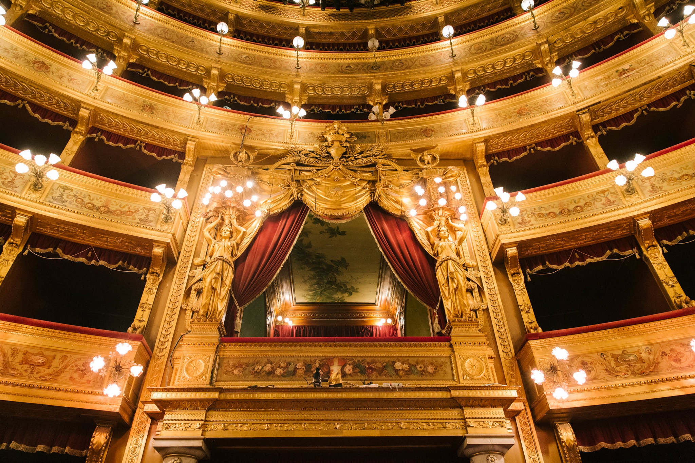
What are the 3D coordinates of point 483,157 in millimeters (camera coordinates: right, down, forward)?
(2506, -1367, 7930)

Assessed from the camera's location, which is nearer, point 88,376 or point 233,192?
point 88,376

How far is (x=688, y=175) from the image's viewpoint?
5.90 m

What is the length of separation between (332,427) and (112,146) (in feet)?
20.9

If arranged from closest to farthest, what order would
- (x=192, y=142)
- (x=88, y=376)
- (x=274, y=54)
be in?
(x=88, y=376) → (x=192, y=142) → (x=274, y=54)

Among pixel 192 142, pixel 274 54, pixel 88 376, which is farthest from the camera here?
pixel 274 54

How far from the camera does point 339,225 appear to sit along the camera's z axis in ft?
28.2

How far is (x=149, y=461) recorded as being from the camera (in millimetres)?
4953

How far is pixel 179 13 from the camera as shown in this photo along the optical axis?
10.0m

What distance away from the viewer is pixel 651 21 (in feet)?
26.5

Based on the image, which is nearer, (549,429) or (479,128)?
(549,429)

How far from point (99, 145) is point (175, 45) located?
271 centimetres

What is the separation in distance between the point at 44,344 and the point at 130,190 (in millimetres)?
2498

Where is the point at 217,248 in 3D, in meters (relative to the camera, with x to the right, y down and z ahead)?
(-1.94, 0.25, 6.36)

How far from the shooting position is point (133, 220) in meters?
6.32

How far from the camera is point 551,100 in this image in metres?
7.87

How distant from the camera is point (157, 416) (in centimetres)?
511

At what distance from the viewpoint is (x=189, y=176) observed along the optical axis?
7.69m

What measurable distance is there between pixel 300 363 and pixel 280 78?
6.34 m

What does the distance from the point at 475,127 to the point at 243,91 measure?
16.2 feet

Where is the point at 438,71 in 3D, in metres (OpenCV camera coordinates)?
(1.96, -3.44, 9.20)

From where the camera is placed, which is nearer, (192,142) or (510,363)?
(510,363)

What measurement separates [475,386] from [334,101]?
6.70 metres
